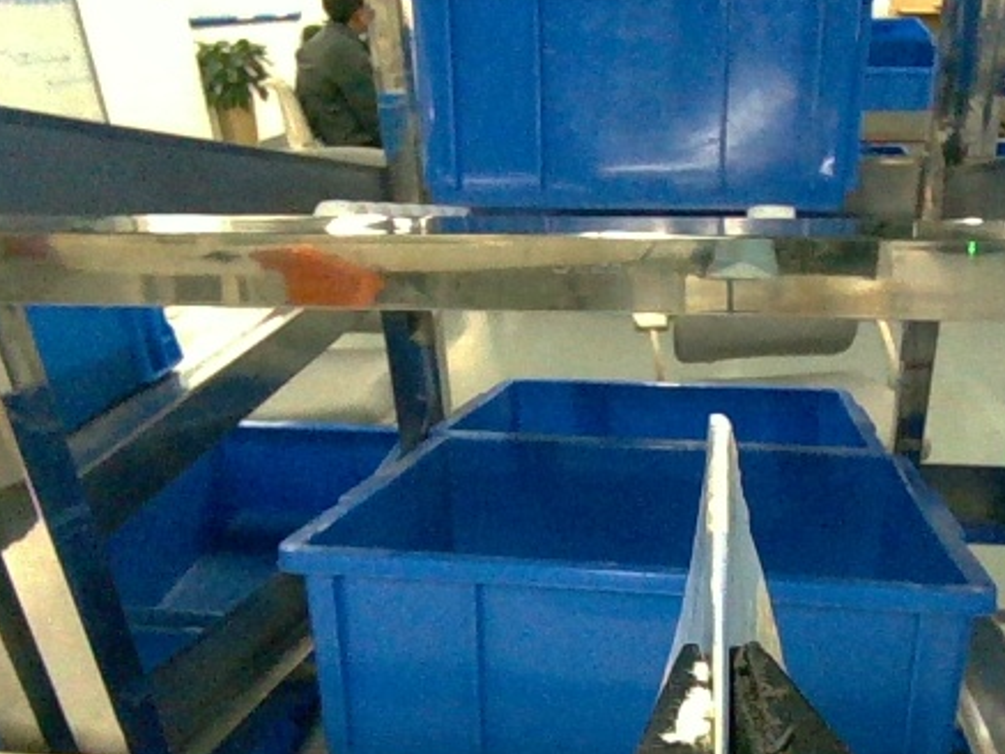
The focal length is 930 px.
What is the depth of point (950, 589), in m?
0.570
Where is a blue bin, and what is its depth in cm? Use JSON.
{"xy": [619, 81], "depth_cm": 66.3}
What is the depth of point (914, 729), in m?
0.610
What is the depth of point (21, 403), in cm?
50.8
